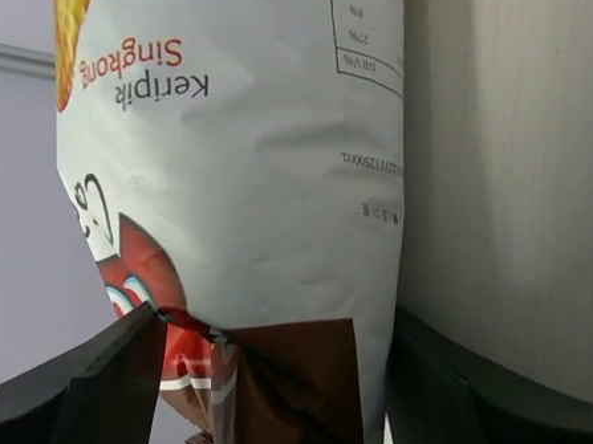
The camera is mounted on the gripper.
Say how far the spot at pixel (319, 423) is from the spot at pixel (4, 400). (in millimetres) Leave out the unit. 57
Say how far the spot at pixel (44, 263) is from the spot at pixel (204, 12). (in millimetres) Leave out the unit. 764
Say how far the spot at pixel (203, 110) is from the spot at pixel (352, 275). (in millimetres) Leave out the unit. 43
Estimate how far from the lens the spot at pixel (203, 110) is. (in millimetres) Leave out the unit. 99
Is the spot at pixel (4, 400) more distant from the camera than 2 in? Yes
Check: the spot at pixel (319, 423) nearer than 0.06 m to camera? No
